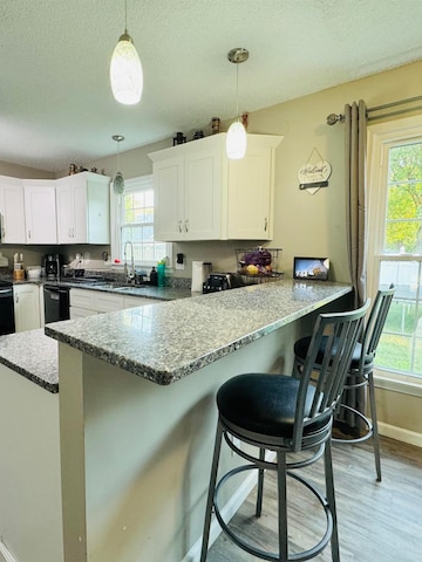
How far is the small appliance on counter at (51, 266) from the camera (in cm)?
457.0
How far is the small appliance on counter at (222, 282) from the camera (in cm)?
274.4
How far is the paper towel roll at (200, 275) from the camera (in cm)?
293.8
